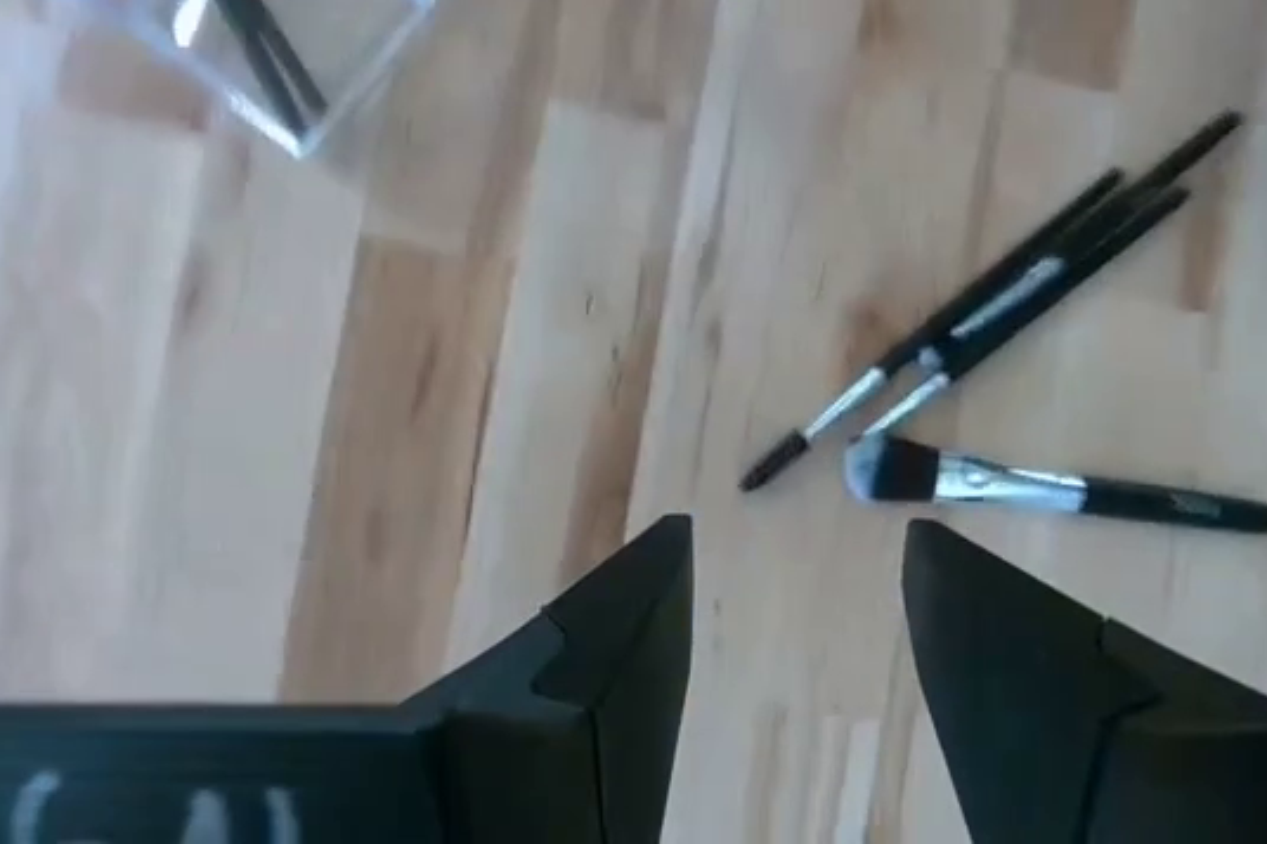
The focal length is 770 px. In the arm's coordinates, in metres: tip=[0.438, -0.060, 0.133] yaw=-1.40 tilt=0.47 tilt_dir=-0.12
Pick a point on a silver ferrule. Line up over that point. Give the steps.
Silver ferrule: pixel (977, 478)
Where the gripper would land: (720, 529)
Error right in the image ≈ 0.080 m
Error up in the image ≈ 0.016 m
Image right, in the arm's axes = (cos(yaw), sin(yaw)) = (cos(-1.40), sin(-1.40)) = (0.170, -0.985)
Image up, in the arm's axes = (-sin(yaw), cos(yaw)) = (0.985, 0.170)
Move = error right × image right + error up × image up = 0.080 × (0.170, -0.985) + 0.016 × (0.985, 0.170) = (0.029, -0.076) m
New position = tip + move = (0.438, -0.060) + (0.029, -0.076) = (0.467, -0.136) m
Distance to move = √(0.029² + (-0.076)²) = 0.081 m
Lined up before moving (within 0.02 m)? 0.081 ≥ 0.02, so no
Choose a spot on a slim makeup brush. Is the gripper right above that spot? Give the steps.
Slim makeup brush: pixel (897, 469)
Where the gripper would land: (720, 529)
Error right in the image ≈ 0.054 m
Error up in the image ≈ 0.018 m
Image right, in the arm's axes = (cos(yaw), sin(yaw)) = (cos(-1.40), sin(-1.40)) = (0.170, -0.985)
Image up, in the arm's axes = (-sin(yaw), cos(yaw)) = (0.985, 0.170)
Move = error right × image right + error up × image up = 0.054 × (0.170, -0.985) + 0.018 × (0.985, 0.170) = (0.027, -0.050) m
New position = tip + move = (0.438, -0.060) + (0.027, -0.050) = (0.465, -0.110) m
Distance to move = √(0.027² + (-0.050)²) = 0.057 m
Lined up (within 0.02 m)? 0.057 ≥ 0.02, so no
